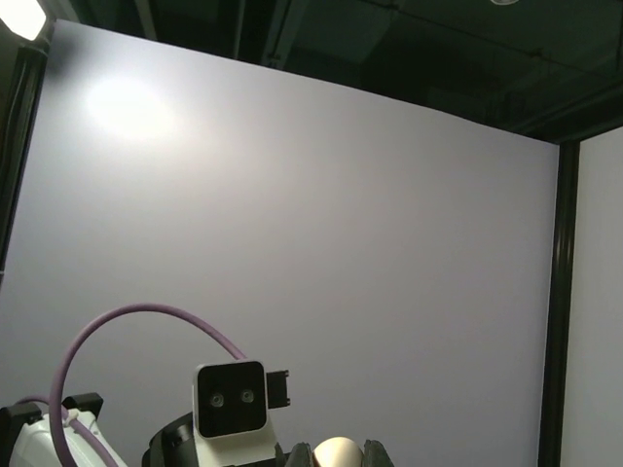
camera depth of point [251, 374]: 261 mm
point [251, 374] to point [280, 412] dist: 503 mm
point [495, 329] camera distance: 829 mm
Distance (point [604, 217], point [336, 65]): 3182 mm
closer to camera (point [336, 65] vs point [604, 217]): point [604, 217]
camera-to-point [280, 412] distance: 715 mm
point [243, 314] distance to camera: 715 mm
